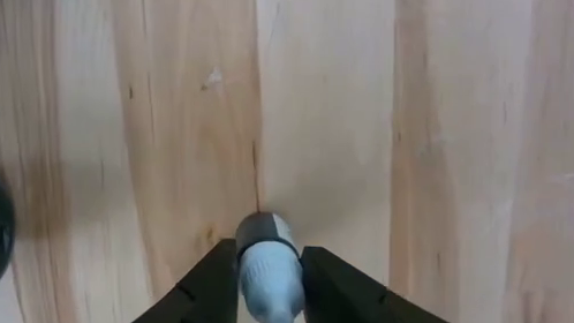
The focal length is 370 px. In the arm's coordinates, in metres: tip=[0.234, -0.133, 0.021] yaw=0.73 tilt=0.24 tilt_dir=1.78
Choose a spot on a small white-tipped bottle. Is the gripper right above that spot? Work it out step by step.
Small white-tipped bottle: pixel (271, 270)
Spot straight below the gripper: (274, 257)
Offset right in the image ~ -0.004 m
Offset up in the image ~ 0.003 m
Image right, in the arm's axes = (cos(yaw), sin(yaw)) = (cos(0.73), sin(0.73)) = (0.745, 0.667)
Image up, in the arm's axes = (-sin(yaw), cos(yaw)) = (-0.667, 0.745)
Move = offset right * image right + offset up * image up = -0.004 * (0.745, 0.667) + 0.003 * (-0.667, 0.745) = (-0.005, 0.000) m
Goal = tip + move = (0.234, -0.133) + (-0.005, 0.000) = (0.229, -0.133) m
Distance to move = sqrt((-0.005)**2 + 0.000**2) = 0.005 m
Lined up (within 0.02 m)? 0.005 < 0.02, so yes
